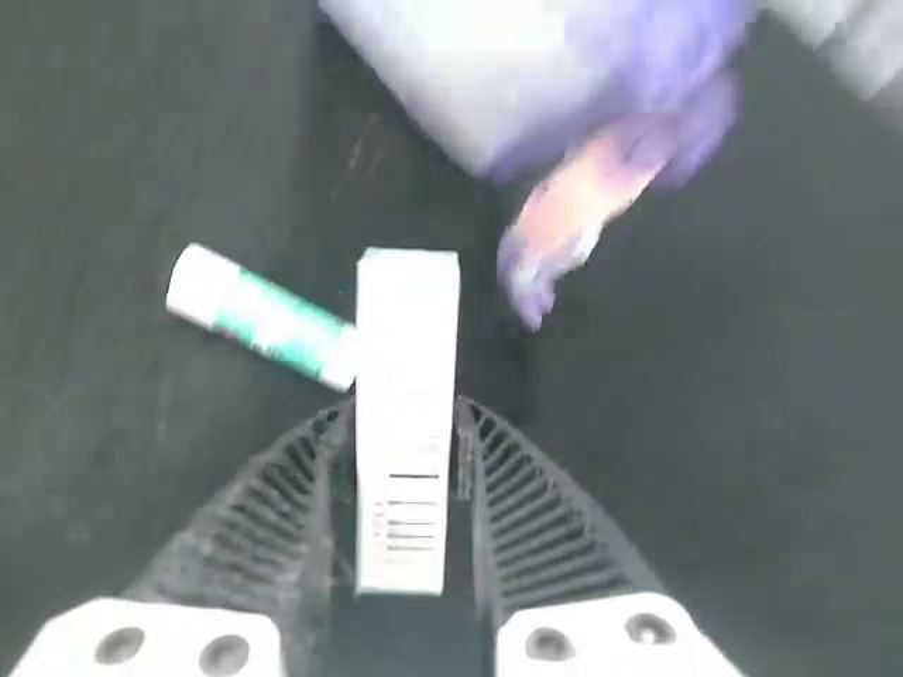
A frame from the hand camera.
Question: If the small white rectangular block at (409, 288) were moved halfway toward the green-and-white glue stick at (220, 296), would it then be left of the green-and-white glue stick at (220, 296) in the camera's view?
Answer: No

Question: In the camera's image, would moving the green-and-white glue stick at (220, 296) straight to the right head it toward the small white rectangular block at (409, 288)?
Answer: Yes

